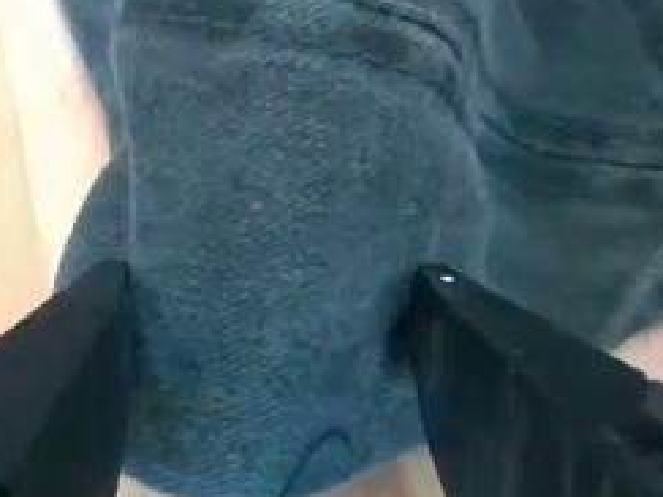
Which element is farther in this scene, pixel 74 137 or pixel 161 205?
pixel 74 137

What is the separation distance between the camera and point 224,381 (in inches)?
4.02

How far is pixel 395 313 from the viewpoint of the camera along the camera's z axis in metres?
0.108

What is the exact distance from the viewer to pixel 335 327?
0.103 m

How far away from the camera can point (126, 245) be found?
109 millimetres

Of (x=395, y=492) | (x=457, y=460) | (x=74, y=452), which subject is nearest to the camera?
(x=74, y=452)

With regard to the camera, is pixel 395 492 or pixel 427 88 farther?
pixel 395 492

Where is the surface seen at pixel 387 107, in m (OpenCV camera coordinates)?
(0.006, -0.016, 0.103)

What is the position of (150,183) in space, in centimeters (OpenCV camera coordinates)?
(-2.2, -0.8, 10.4)

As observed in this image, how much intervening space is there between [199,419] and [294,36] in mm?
45

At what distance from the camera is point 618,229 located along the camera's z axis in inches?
5.61

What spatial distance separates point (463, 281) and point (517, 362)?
21mm

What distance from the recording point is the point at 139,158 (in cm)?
10.5

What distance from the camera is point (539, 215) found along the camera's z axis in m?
0.142

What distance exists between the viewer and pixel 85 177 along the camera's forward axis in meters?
0.155

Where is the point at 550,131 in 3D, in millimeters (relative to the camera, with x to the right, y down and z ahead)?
(33, -18, 143)

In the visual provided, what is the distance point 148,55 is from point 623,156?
0.255ft

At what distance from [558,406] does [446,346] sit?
2.2 centimetres

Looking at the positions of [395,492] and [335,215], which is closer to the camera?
[335,215]

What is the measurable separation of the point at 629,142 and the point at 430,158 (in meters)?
0.051

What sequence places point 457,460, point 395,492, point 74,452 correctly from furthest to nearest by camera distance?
point 395,492
point 457,460
point 74,452

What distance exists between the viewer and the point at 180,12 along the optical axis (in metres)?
0.103

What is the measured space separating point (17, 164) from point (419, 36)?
87mm
